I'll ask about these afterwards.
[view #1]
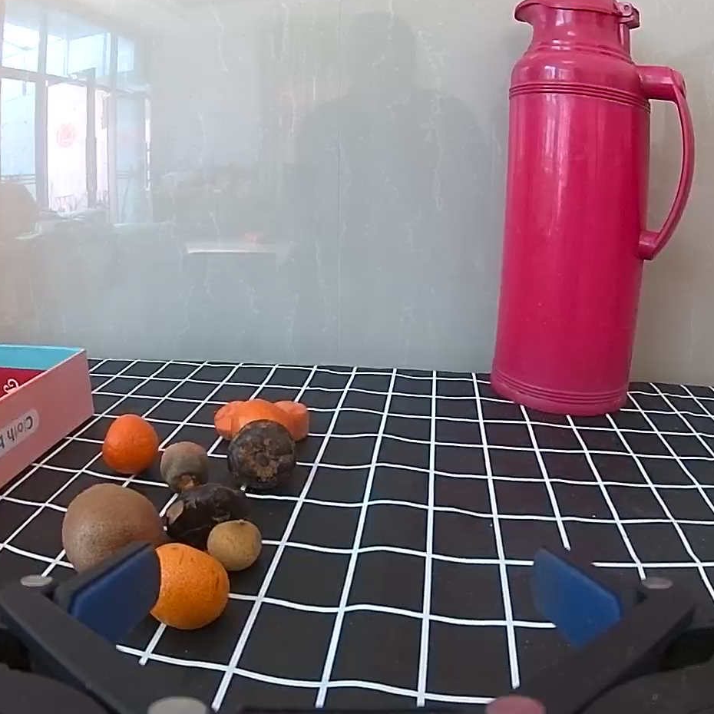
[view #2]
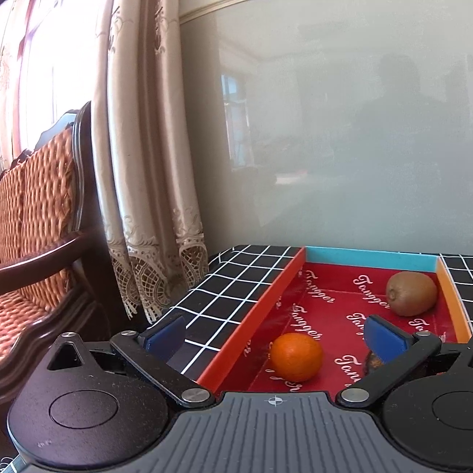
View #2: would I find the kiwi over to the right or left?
Right.

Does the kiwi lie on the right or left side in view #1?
Left.

